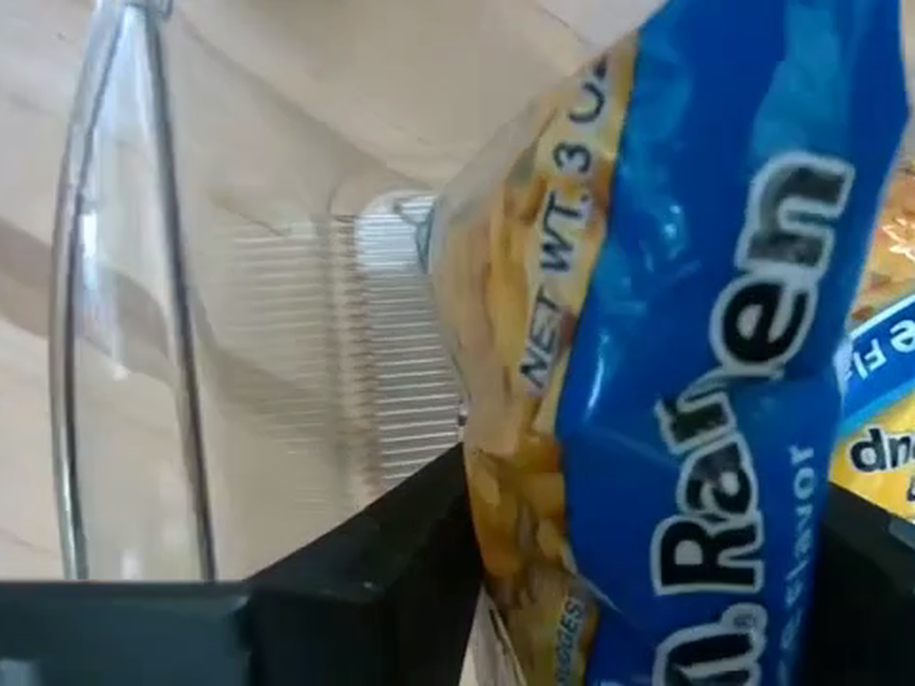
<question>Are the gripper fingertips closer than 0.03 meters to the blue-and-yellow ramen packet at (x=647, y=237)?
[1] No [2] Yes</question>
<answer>1</answer>
